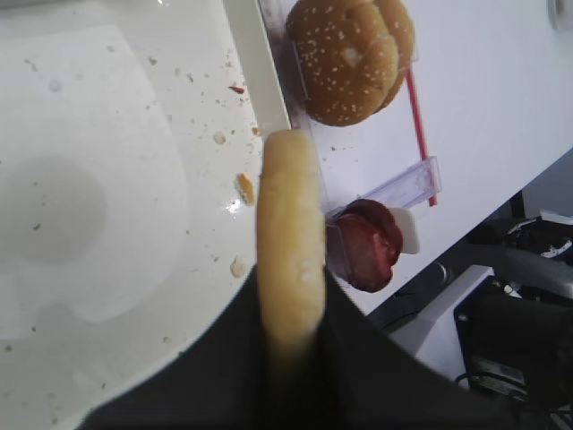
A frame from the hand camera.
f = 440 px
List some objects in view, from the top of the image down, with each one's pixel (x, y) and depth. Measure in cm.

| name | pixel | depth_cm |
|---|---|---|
| sesame burger bun | [399, 25] | 27.6 |
| sesame burger bun | [350, 58] | 26.2 |
| white tray | [125, 140] | 24.6 |
| clear plastic container | [370, 157] | 38.5 |
| red meat slice | [373, 211] | 31.6 |
| red meat slice | [367, 252] | 29.9 |

